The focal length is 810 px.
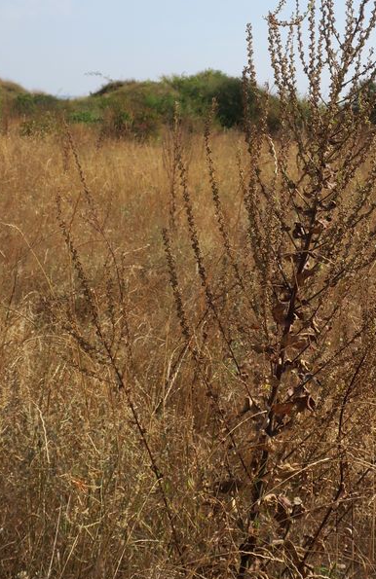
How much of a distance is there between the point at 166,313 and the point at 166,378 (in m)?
1.42

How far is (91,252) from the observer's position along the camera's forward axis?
5593 mm

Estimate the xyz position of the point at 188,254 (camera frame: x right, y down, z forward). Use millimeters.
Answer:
(5, -264, 5939)

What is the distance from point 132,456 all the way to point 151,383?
0.81 m

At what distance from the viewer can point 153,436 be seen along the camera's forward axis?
9.32 feet

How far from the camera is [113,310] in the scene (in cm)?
283

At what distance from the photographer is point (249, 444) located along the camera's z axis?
235 centimetres

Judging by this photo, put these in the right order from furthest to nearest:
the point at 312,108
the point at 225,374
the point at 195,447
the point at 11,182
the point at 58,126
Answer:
the point at 58,126 → the point at 11,182 → the point at 225,374 → the point at 195,447 → the point at 312,108

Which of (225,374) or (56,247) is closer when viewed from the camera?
(225,374)

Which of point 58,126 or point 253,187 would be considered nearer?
point 253,187

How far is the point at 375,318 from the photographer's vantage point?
8.35 ft

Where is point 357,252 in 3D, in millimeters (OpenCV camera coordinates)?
(465, -104, 2221)

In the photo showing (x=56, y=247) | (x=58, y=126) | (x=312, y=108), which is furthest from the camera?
(x=58, y=126)

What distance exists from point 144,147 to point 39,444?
29.0 feet

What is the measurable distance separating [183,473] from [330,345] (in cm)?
66

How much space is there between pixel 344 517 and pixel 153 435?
695 millimetres

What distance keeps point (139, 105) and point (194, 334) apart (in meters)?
14.6

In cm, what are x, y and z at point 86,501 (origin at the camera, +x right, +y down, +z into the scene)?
(-30, 61, 251)

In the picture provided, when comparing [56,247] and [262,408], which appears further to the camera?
[56,247]

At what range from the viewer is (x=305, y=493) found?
8.08 ft

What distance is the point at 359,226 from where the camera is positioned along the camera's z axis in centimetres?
233

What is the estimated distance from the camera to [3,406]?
294 centimetres

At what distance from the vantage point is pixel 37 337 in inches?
143
